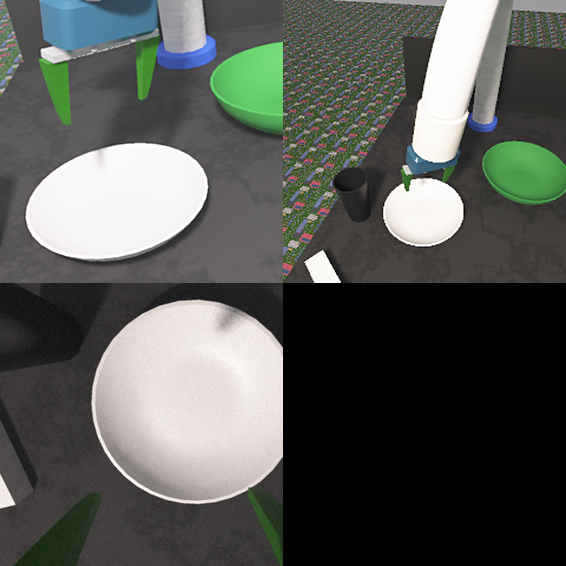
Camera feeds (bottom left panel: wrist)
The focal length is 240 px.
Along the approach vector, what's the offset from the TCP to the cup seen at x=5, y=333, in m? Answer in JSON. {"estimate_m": 0.042}
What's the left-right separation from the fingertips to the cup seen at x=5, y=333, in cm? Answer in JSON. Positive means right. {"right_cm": -8.9}
